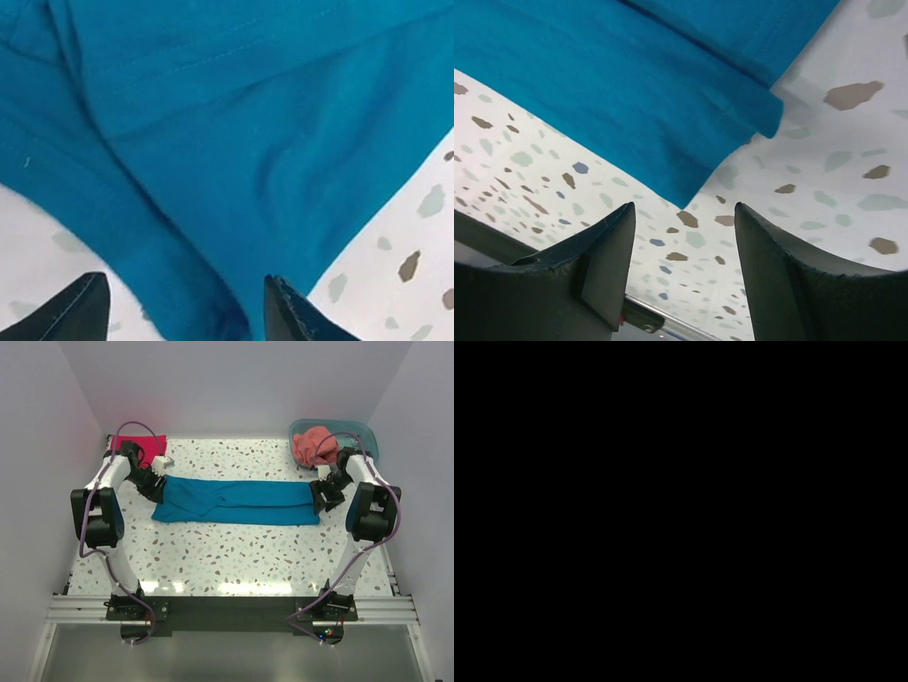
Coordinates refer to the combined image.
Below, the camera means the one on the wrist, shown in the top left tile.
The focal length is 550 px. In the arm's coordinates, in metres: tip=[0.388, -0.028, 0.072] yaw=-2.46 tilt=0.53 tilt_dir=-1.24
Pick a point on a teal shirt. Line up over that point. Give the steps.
Teal shirt: pixel (179, 63)
Where the gripper would land: (161, 215)
Error right in the image ≈ 0.006 m
Error up in the image ≈ 0.054 m
Image right, in the arm's axes = (cos(yaw), sin(yaw)) = (cos(-2.46), sin(-2.46)) = (-0.777, -0.630)
Image up, in the arm's axes = (-sin(yaw), cos(yaw)) = (0.630, -0.777)
Move = error right × image right + error up × image up = 0.006 × (-0.777, -0.630) + 0.054 × (0.630, -0.777) = (0.029, -0.046) m
Goal = tip + move = (0.388, -0.028) + (0.029, -0.046) = (0.417, -0.074) m
Distance to move = √(0.029² + (-0.046)²) = 0.054 m
Lined up already (within 0.02 m)? 0.054 ≥ 0.02, so no
